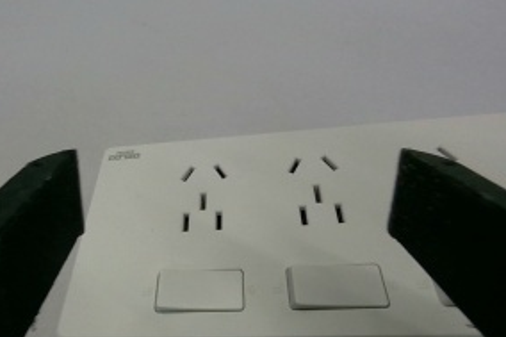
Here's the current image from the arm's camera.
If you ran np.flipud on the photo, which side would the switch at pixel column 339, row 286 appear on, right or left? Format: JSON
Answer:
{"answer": "right"}
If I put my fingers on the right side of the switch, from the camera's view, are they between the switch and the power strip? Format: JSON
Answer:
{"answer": "no"}
